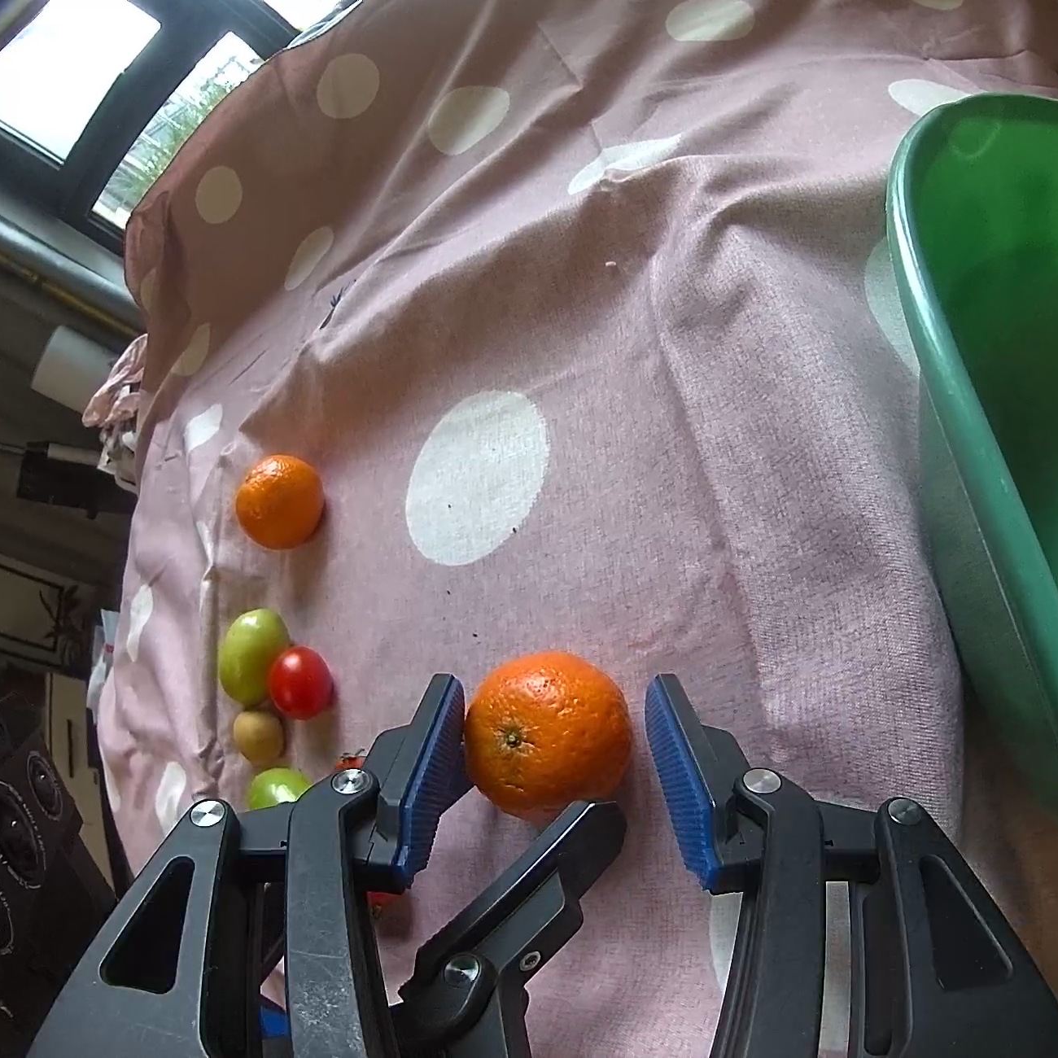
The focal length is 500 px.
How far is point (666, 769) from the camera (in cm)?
9.6
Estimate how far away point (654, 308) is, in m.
0.145
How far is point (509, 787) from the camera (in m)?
0.108
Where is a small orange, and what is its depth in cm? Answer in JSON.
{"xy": [279, 497], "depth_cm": 20.7}
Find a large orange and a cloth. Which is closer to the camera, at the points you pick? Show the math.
Large orange: pixel (546, 729), depth ≈ 10.8 cm
Cloth: pixel (555, 277), depth ≈ 17.6 cm
Compare the depths: 10.8 < 17.6
Answer: large orange
